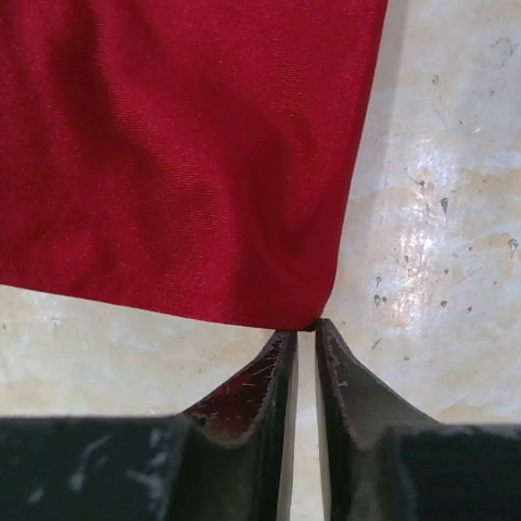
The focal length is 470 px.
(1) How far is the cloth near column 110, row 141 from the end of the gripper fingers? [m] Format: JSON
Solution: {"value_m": 0.09}
